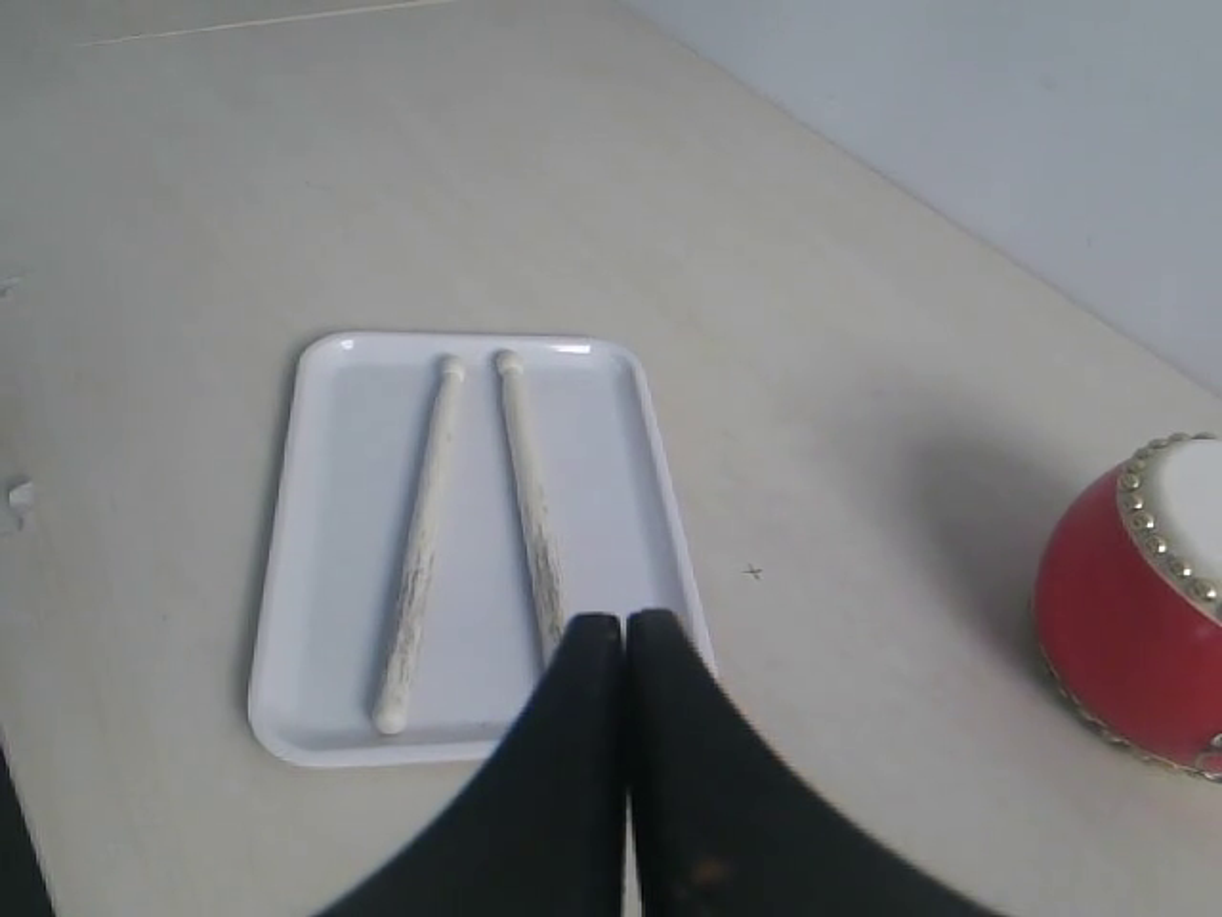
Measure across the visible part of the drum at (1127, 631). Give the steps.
Physical span ≈ 12.5 cm
Edges: (1127, 459), (1127, 747)
Span in the image = 747 − 459 = 288 px
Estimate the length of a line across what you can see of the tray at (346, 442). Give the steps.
Physical span ≈ 19.6 cm
Edges: (268, 550), (686, 550)
Span in the image = 686 − 268 = 418 px
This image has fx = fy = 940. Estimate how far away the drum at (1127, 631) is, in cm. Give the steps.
Depth = focal length × physical span / span in the image = 940 × 12.5 / 288 = 40.8 cm
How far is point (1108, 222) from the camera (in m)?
0.65
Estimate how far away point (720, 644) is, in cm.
43.6
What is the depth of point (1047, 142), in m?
0.67
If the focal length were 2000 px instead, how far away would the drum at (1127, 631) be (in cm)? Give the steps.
Depth = focal length × physical span / span in the image = 2000 × 12.5 / 288 = 86.8 cm
